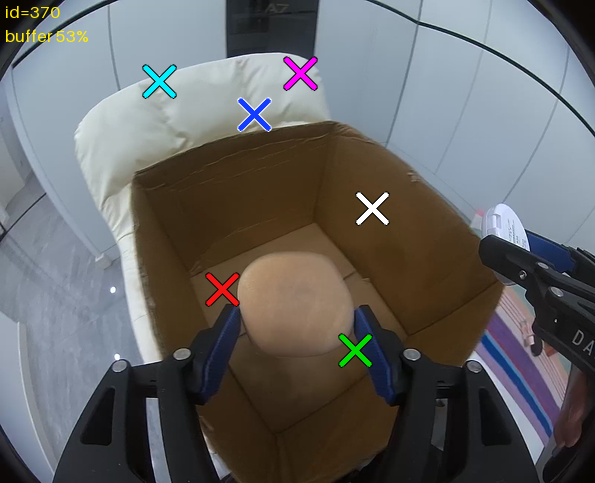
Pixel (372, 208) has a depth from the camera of 30.3 centimeters.
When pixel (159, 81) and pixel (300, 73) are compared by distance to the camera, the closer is pixel (159, 81).
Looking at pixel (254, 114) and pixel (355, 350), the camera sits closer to pixel (355, 350).
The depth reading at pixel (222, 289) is 35.1 centimeters.
